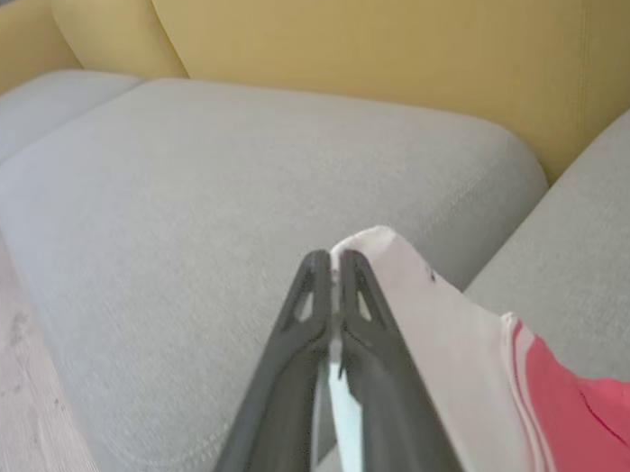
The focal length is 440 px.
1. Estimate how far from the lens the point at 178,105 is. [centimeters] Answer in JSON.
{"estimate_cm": 91.1}
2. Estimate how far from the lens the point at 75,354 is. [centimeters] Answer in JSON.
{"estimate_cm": 45.4}
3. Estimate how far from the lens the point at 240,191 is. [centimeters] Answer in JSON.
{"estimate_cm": 53.7}
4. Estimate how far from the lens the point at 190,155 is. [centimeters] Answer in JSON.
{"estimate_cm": 66.6}
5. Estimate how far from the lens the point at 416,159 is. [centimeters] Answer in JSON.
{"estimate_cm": 49.5}
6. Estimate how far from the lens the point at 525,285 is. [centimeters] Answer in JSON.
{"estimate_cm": 30.3}
